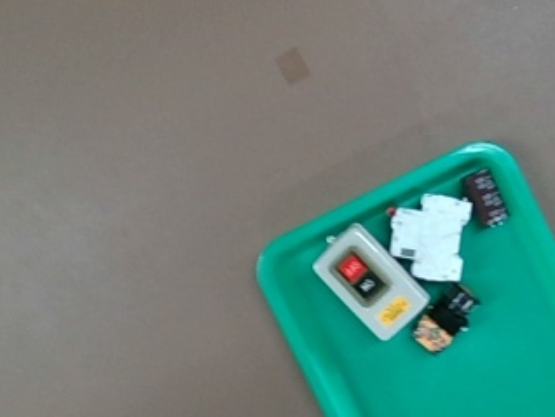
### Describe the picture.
A green tray on a brown surface holds a grey switch box with red and black buttons, a white electrical part and a few small dark components.

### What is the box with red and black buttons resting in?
a green tray

### How far does the green tray @ <473, 414> lie from the point of view of this shot?
about 25 inches

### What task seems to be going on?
sorting or picking electrical parts

